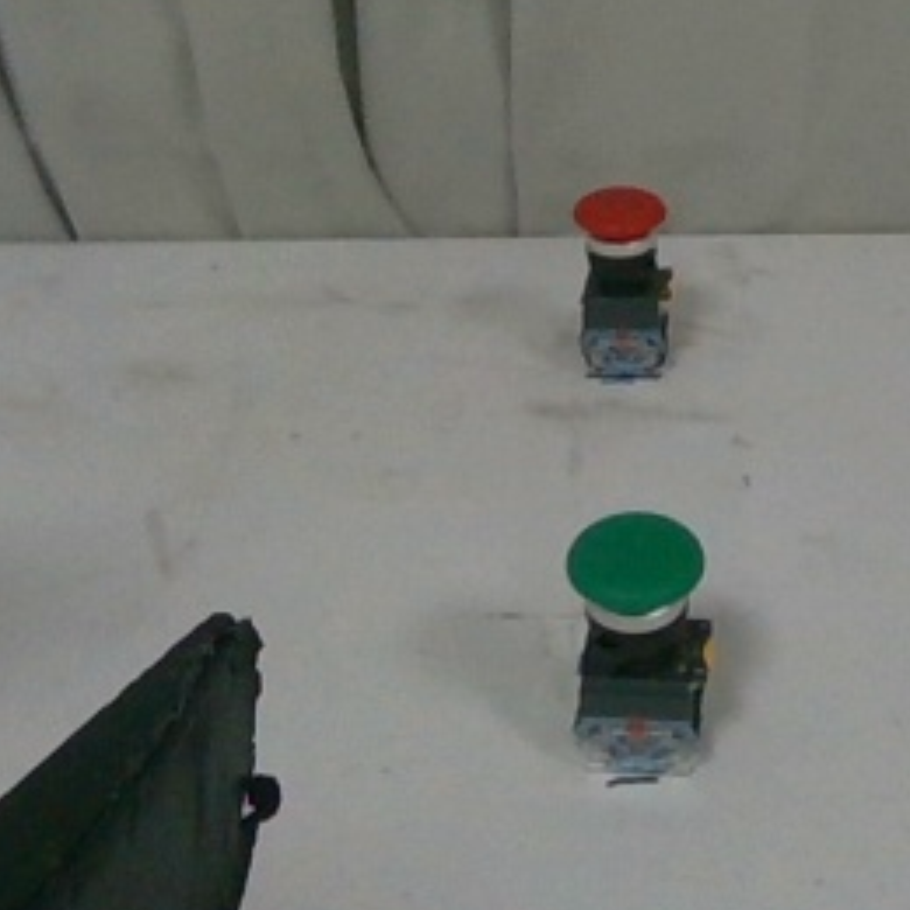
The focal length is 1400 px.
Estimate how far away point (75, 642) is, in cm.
47.4
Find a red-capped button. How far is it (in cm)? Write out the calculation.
Location: (624, 211)
Edge pixels: (575, 215), (666, 215)
Size in pixels = 666 − 575 = 91 px
Physical size ≈ 3.7 cm
Depth = focal length × physical size / size in pixels = 1400 × 3.7 / 91 = 56.9 cm
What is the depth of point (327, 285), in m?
0.679
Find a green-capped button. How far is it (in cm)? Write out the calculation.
Location: (638, 561)
Edge pixels: (568, 565), (701, 565)
Size in pixels = 701 − 568 = 133 px
Physical size ≈ 3.7 cm
Depth = focal length × physical size / size in pixels = 1400 × 3.7 / 133 = 38.9 cm
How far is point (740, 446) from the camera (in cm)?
56.1
